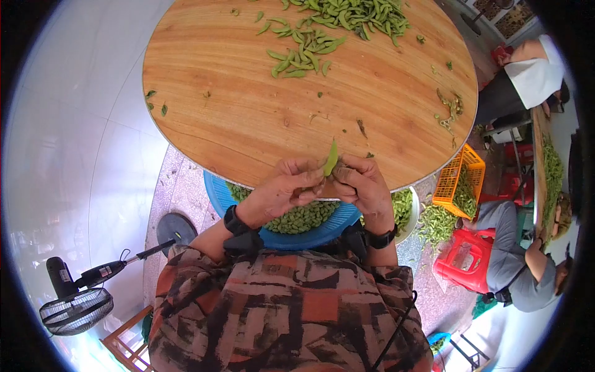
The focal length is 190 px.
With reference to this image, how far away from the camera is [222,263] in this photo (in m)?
0.315

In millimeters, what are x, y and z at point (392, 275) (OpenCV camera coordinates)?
(199, 197, 313)

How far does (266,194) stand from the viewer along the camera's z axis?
26.8 cm

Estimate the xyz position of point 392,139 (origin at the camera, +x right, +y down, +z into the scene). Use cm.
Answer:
(19.9, -7.8, 34.8)

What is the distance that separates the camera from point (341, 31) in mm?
356

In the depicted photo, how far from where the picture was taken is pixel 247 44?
36.7 centimetres

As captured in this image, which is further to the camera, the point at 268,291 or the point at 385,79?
the point at 385,79

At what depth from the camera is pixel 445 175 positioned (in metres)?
1.025

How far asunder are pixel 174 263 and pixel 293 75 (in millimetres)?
432

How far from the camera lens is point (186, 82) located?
0.363 m

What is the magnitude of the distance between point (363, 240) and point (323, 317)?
16.3 centimetres

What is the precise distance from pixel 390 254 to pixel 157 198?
4.752ft

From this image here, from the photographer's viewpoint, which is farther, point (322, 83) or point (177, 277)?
point (322, 83)

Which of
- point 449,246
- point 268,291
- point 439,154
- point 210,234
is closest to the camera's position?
point 268,291

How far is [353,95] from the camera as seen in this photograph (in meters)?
0.353

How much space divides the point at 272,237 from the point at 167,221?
3.766 ft

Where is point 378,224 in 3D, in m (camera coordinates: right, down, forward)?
(0.145, 0.081, 0.299)

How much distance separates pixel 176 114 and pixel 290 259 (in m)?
0.398

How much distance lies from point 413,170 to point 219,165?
399 mm

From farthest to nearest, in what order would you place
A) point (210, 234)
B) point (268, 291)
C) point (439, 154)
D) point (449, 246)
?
point (449, 246)
point (439, 154)
point (210, 234)
point (268, 291)

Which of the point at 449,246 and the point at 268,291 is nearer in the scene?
the point at 268,291

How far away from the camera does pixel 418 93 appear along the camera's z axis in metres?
0.350

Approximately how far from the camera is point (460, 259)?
1044mm
